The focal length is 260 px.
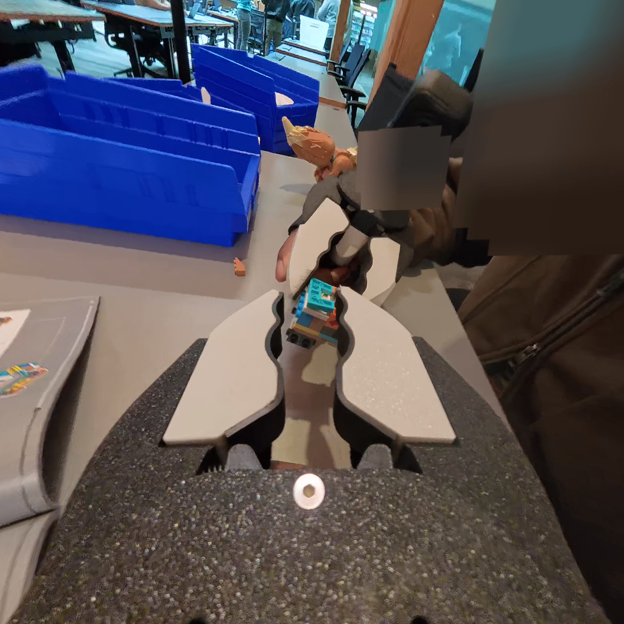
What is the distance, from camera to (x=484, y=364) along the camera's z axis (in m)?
0.313

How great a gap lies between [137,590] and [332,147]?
51.8cm

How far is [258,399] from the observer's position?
7.2 cm

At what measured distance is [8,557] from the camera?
4.73 inches

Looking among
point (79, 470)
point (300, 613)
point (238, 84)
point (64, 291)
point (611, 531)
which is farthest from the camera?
point (238, 84)

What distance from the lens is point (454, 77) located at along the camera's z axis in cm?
378.7

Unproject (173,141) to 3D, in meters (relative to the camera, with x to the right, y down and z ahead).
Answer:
(-0.214, -0.262, 0.405)

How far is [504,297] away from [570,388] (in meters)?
0.109

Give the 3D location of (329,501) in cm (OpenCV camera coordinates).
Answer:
(0.3, 3.5, 4.9)

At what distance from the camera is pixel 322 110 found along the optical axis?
133.1 centimetres

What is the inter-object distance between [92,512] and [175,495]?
17mm

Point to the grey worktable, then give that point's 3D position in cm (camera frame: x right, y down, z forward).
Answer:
(150, 303), at (-15.7, -0.8, 25.6)

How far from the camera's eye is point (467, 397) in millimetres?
73

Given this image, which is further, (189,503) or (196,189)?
(196,189)

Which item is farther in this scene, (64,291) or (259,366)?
(64,291)

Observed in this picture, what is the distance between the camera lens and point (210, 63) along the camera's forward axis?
67.7 centimetres

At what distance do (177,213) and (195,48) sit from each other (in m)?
0.700

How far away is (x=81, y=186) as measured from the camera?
0.883ft
